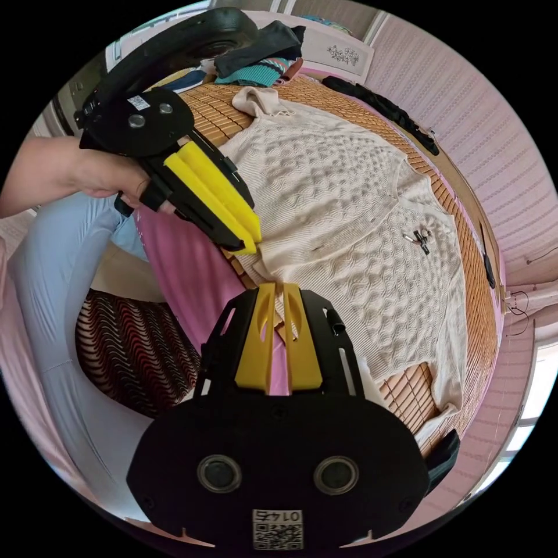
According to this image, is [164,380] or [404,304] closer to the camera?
[404,304]

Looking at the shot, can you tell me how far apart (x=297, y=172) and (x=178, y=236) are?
197mm

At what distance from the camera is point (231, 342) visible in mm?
73

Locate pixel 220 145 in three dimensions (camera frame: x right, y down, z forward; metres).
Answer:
(-0.101, -0.238, 0.202)

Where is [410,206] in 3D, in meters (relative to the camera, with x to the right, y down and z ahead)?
(0.293, -0.178, 0.267)

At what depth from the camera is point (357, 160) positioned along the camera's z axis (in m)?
0.258

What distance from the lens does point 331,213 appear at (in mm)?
208

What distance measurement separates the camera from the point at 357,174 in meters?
0.245

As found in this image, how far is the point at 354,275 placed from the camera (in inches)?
7.79

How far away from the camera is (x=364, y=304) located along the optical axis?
0.634 ft

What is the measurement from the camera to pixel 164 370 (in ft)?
1.042

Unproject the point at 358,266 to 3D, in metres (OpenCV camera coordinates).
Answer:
(0.106, -0.026, 0.201)

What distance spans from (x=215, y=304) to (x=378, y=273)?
0.219 m

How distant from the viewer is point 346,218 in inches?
8.36

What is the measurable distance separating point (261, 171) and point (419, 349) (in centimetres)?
36.9

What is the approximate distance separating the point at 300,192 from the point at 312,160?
0.086 meters

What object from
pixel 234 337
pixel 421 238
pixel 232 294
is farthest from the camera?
pixel 421 238

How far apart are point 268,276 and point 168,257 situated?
0.134m

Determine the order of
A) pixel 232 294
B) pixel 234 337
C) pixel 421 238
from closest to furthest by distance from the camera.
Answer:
pixel 234 337 < pixel 232 294 < pixel 421 238

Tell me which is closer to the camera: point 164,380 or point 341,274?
point 341,274

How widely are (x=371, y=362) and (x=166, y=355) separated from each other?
0.478 metres

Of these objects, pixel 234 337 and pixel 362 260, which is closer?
pixel 234 337

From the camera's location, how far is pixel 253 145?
210mm
